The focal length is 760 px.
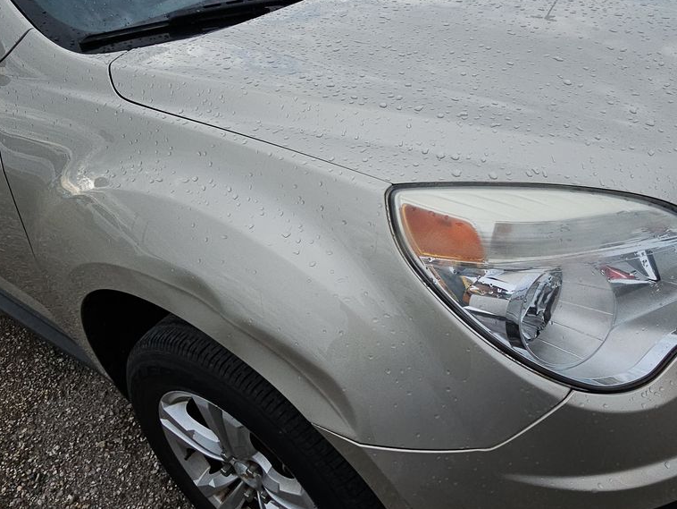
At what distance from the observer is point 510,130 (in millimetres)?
1290

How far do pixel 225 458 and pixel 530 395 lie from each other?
87 cm

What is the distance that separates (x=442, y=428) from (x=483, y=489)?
0.13 metres

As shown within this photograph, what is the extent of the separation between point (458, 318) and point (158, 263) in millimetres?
619

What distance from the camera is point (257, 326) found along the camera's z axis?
1.32 metres

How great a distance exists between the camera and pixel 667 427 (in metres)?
1.17

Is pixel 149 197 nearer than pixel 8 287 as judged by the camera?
Yes

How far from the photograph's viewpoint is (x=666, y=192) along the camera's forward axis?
1.20 m

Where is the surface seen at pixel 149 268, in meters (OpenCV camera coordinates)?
(-0.37, 0.03, 1.50)

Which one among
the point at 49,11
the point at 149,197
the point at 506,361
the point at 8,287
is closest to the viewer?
the point at 506,361

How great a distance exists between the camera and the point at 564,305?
3.89 ft

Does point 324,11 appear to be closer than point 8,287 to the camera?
Yes

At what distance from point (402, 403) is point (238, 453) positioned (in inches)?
25.5

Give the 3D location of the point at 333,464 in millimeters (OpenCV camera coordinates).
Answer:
(-8, 382, 1397)

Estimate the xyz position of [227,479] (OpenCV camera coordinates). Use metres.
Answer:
(-0.26, 0.53, 1.81)

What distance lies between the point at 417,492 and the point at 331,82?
30.2 inches

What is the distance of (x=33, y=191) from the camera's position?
5.87 ft

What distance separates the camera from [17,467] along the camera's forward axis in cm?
244

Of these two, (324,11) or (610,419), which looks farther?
(324,11)

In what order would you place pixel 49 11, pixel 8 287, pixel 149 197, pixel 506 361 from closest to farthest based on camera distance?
1. pixel 506 361
2. pixel 149 197
3. pixel 49 11
4. pixel 8 287

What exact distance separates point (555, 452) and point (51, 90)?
1.31m

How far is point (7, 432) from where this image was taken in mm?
2603

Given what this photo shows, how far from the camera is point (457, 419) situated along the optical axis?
1173mm
